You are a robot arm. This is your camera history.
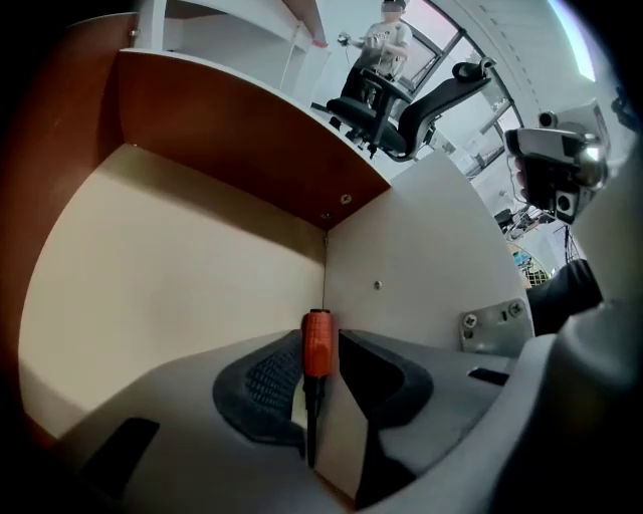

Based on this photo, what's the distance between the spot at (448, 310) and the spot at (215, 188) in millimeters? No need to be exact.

207 mm

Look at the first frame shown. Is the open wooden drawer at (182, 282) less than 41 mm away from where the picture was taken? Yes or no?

no

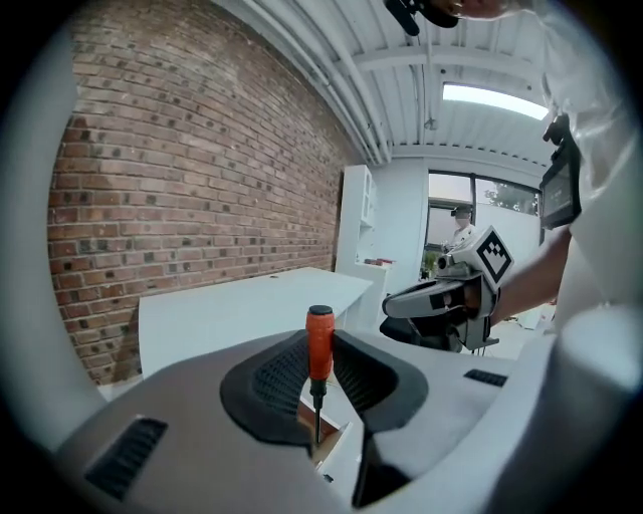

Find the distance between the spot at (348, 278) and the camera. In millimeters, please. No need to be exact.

1142 mm

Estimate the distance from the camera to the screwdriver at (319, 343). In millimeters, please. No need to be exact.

104 mm

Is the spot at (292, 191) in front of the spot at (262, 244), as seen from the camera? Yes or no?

no

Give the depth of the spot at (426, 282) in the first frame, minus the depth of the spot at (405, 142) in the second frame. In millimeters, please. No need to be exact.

-2193 mm

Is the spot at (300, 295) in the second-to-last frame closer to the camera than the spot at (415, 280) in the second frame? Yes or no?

yes

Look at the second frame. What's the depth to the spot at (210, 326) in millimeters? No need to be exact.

388 mm

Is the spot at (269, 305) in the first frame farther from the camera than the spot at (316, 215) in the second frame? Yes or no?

no

